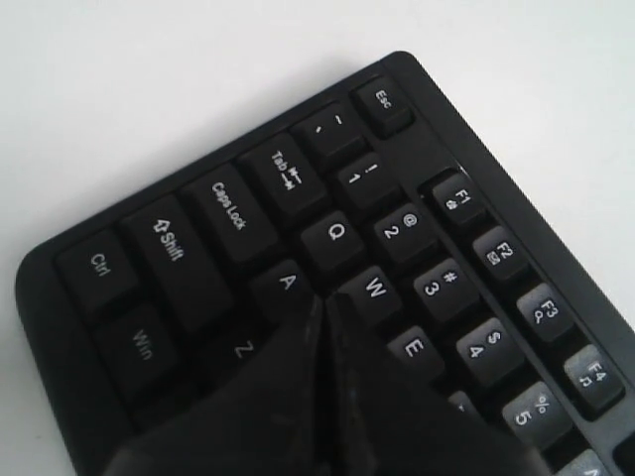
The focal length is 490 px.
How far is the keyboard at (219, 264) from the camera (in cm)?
13.7
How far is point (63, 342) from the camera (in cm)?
13.1
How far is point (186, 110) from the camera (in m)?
0.168
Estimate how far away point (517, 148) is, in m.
0.171
